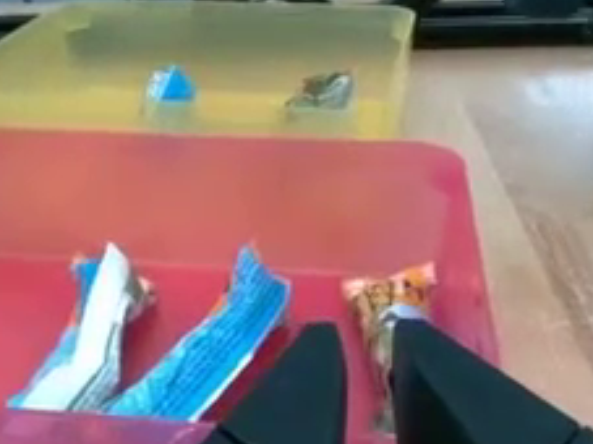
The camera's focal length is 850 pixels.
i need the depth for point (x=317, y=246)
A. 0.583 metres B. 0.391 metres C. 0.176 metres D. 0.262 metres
B. 0.391 metres
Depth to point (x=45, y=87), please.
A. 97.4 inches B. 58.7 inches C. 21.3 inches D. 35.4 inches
C. 21.3 inches
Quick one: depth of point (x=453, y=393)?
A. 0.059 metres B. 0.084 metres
B. 0.084 metres
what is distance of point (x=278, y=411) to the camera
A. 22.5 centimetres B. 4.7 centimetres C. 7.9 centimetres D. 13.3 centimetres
C. 7.9 centimetres
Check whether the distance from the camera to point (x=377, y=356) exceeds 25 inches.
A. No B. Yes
A. No
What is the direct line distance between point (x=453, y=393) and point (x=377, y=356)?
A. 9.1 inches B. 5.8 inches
A. 9.1 inches
